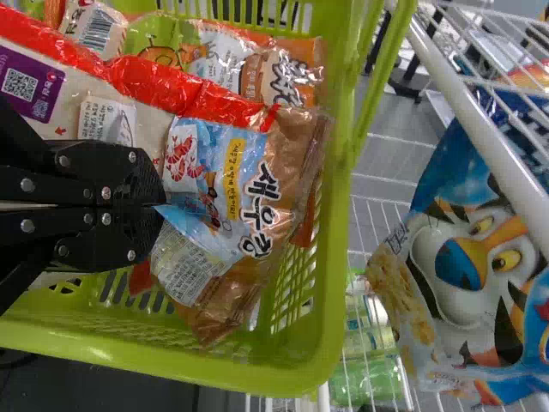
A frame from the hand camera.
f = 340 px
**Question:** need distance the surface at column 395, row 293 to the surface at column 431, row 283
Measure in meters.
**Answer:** 0.057 meters

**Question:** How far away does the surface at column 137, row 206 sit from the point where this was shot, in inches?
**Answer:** 5.8 inches

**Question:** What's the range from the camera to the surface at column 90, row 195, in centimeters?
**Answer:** 11.9 centimeters

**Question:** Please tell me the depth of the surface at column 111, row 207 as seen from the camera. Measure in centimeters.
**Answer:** 13.1 centimeters

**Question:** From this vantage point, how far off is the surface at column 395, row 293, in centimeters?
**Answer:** 38.4 centimeters

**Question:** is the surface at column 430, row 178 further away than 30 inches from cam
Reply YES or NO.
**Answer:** NO

